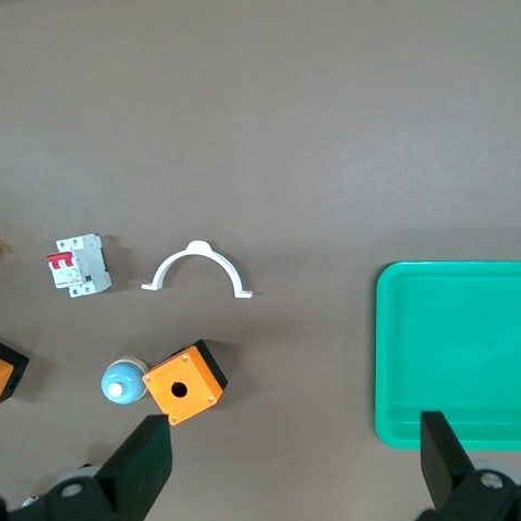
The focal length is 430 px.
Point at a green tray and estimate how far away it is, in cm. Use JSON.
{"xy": [510, 346], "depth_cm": 58.6}
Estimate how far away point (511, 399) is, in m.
0.596
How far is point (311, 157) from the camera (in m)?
0.563
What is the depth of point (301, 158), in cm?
56.3
